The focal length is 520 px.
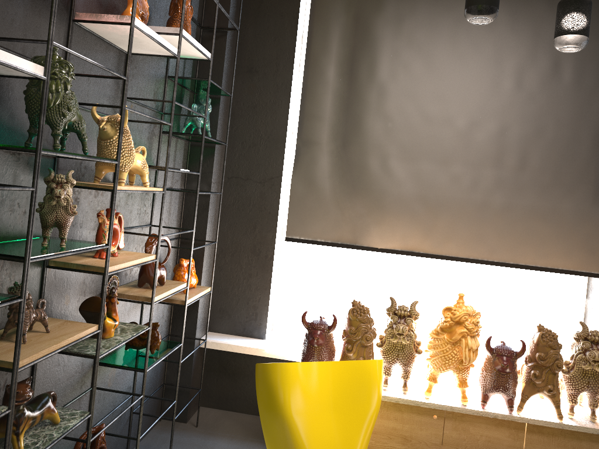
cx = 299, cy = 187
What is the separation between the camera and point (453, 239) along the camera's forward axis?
364 centimetres

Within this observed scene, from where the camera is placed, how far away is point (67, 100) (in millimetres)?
1771

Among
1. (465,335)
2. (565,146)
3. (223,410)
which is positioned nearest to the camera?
(465,335)

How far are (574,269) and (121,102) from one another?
10.1 feet

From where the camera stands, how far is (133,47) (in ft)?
8.12

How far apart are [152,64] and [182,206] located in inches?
42.1

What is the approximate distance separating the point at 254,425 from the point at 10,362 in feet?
7.97

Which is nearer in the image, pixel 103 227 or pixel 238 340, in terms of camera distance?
pixel 103 227

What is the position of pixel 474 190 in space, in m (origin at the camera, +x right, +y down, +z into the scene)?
(1.22, 0.02, 3.63)

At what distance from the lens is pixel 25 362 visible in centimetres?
162

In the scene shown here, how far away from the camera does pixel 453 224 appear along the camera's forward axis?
3.64 metres

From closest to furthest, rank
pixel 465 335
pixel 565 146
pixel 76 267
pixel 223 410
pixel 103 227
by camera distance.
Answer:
pixel 76 267, pixel 103 227, pixel 465 335, pixel 565 146, pixel 223 410

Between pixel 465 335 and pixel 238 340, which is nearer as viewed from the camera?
pixel 465 335

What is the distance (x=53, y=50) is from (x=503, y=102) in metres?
2.93

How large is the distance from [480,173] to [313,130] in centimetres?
122

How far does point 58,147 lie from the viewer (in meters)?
1.75

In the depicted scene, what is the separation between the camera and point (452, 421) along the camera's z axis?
3.03 metres

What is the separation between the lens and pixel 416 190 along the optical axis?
3671 mm

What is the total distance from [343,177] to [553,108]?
152cm

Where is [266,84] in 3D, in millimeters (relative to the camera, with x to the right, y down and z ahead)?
(-246, -763, 3847)

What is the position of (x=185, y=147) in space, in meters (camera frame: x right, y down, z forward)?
(-0.78, -0.27, 3.52)

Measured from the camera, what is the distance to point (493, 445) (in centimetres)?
300

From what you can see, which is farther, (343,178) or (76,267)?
(343,178)
